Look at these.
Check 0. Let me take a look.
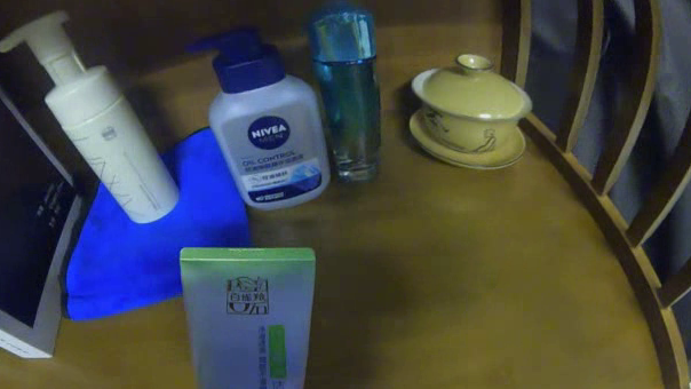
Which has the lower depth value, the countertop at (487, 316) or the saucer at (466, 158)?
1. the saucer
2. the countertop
2.

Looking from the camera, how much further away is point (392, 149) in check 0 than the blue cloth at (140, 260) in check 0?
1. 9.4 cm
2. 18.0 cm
1.

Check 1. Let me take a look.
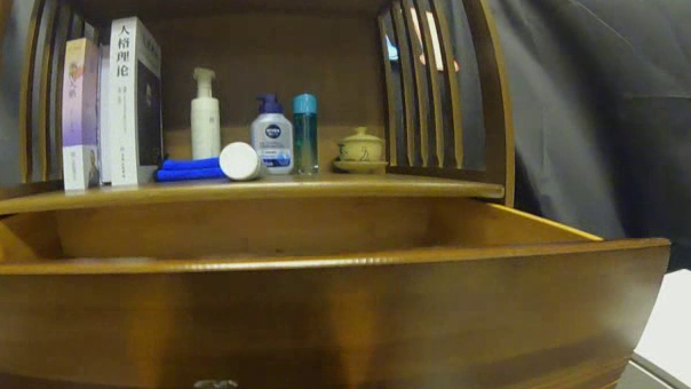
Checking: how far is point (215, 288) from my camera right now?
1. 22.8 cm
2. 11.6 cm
2.

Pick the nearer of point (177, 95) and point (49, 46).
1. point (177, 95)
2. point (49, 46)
2.

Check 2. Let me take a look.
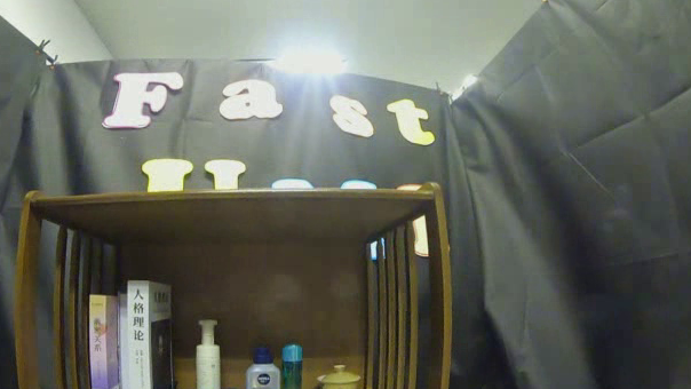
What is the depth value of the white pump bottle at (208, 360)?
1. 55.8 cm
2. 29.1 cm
1.

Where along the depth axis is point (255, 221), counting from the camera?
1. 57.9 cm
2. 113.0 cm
1.

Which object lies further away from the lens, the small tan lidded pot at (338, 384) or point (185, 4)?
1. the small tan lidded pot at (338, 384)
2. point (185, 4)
2.

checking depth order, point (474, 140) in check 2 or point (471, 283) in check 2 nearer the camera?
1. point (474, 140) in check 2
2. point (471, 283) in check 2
2.

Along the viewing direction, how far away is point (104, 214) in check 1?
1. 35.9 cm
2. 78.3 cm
1.

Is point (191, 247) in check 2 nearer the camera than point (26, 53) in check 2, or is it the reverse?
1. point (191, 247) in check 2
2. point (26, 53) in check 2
1.

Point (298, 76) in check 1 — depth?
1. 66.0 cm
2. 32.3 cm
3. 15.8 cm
1.

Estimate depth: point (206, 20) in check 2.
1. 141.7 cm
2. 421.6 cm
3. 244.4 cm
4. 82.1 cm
3.

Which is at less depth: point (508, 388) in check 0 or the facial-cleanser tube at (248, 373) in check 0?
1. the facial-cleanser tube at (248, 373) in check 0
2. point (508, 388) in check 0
1.

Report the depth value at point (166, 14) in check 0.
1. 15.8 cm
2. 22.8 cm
2.

